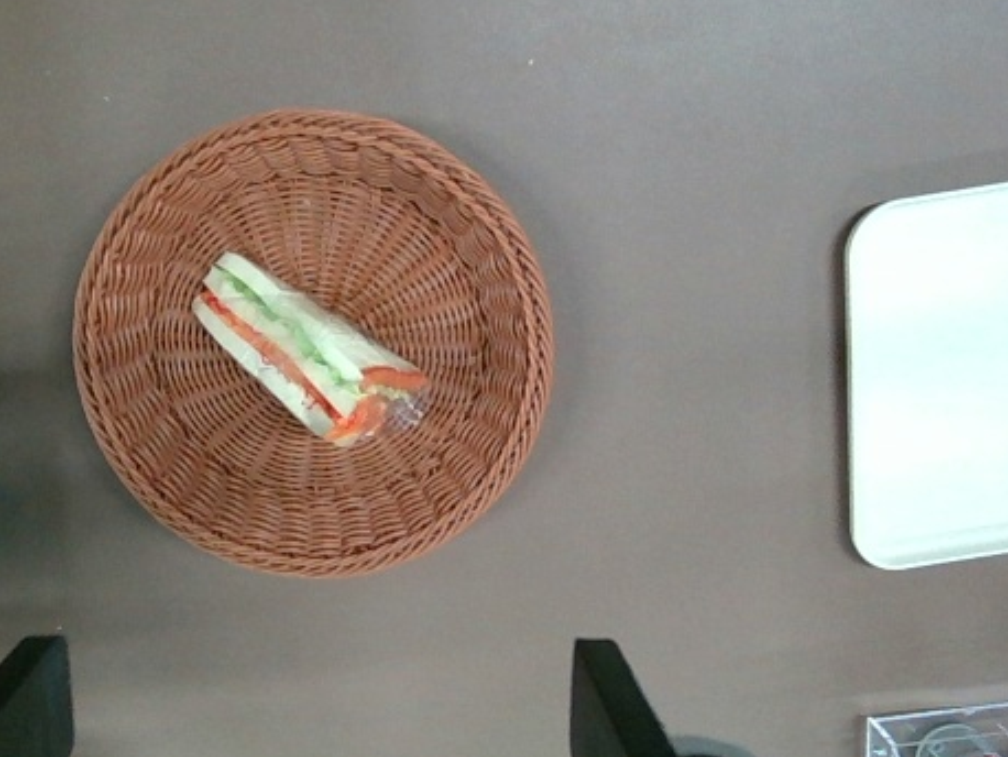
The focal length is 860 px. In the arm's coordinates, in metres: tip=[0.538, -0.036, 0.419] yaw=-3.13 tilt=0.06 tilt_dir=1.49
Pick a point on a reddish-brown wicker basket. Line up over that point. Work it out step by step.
Reddish-brown wicker basket: pixel (353, 207)
Where the gripper would land: (371, 319)
Gap right in the image ≈ -0.011 m
Gap up in the image ≈ 0.071 m
Image right, in the arm's axes = (cos(yaw), sin(yaw)) = (cos(-3.13), sin(-3.13)) = (-1.000, -0.012)
Image up, in the arm's axes = (-sin(yaw), cos(yaw)) = (0.012, -1.000)
Move = gap right × image right + gap up × image up = -0.011 × (-1.000, -0.012) + 0.071 × (0.012, -1.000) = (0.012, -0.071) m
Goal = tip + move = (0.538, -0.036) + (0.012, -0.071) = (0.550, -0.107) m
Distance to move = √(0.012² + (-0.071)²) = 0.072 m
Already lined up (within 0.02 m)? 0.072 ≥ 0.02, so no
